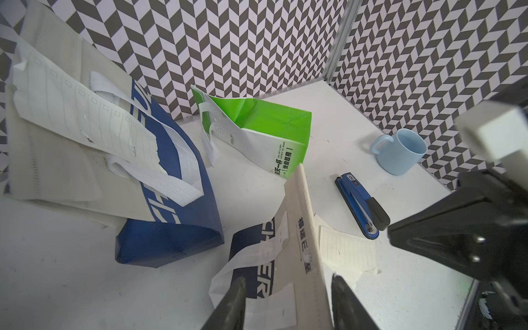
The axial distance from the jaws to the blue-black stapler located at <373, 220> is 252 millimetres.
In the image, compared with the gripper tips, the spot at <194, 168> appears higher.
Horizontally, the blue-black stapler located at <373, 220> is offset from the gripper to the right.
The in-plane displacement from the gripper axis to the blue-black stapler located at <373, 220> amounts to 198 millimetres right and 167 millimetres down.
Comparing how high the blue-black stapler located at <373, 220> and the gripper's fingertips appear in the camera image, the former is higher.
